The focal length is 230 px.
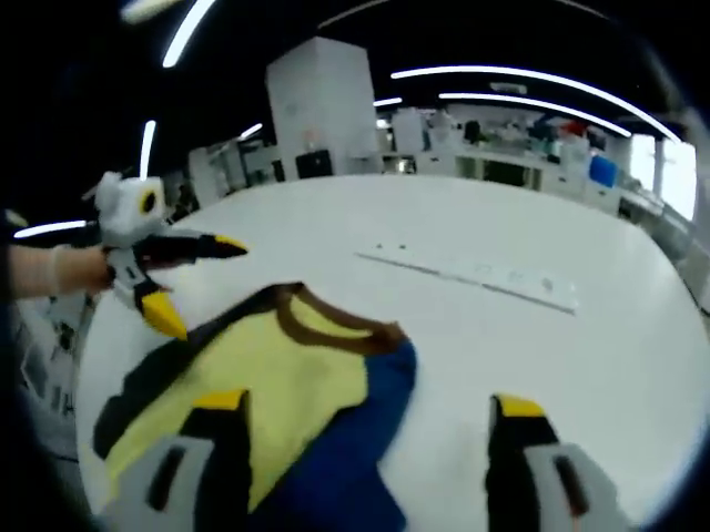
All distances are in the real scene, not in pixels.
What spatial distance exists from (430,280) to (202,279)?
38.3cm

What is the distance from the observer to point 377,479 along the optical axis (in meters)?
0.10

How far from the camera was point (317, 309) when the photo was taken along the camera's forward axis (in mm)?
231

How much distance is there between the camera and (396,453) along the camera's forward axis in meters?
0.12

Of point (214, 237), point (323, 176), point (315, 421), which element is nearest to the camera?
point (315, 421)

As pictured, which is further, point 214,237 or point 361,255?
point 361,255

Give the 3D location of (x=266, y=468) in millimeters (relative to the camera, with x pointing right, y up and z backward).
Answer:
(-63, -115, -104)

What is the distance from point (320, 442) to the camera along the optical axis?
11.3 centimetres

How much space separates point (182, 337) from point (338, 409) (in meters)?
0.13

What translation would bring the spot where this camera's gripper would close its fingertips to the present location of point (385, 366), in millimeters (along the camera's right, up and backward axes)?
(3, -1, -33)

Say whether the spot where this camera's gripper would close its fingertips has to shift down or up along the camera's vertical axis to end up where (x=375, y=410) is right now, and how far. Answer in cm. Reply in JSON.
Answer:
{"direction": "down", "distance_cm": 2.1}

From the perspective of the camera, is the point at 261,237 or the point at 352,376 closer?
the point at 352,376

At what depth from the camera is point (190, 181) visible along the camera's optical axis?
3.96m

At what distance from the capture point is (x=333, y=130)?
2160mm

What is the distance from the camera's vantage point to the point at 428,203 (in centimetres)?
49.8

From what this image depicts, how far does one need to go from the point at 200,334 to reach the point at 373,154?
2.52m

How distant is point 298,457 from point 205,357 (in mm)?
152

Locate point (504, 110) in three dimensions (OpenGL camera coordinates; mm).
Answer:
(3554, 4574, -3853)

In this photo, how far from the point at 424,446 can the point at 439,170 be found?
2.19 metres

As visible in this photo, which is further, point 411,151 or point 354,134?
point 354,134

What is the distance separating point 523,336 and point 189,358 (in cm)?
32.6

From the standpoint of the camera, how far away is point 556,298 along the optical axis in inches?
7.77

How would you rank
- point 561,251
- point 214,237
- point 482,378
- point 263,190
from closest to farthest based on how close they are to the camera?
point 482,378 < point 214,237 < point 561,251 < point 263,190

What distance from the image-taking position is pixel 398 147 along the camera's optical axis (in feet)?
6.52

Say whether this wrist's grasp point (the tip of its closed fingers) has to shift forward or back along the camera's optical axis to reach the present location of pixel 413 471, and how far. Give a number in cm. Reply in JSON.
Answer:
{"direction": "back", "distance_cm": 2.3}

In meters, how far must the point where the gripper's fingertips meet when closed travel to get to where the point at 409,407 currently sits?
0.04

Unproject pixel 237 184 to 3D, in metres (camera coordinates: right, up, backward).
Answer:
(-3.283, 2.649, -4.880)
